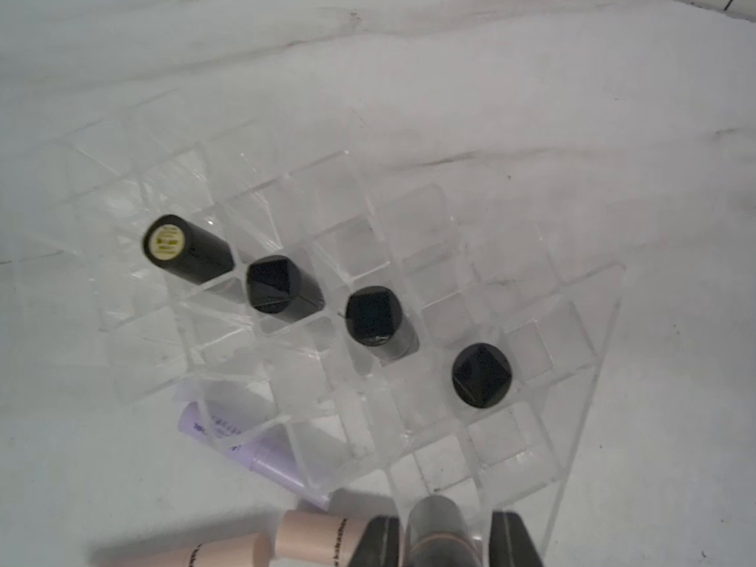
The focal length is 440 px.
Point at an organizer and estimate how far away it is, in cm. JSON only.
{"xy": [377, 424], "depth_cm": 21.9}
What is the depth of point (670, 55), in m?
0.256
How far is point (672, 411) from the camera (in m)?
0.215
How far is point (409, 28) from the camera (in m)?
0.266
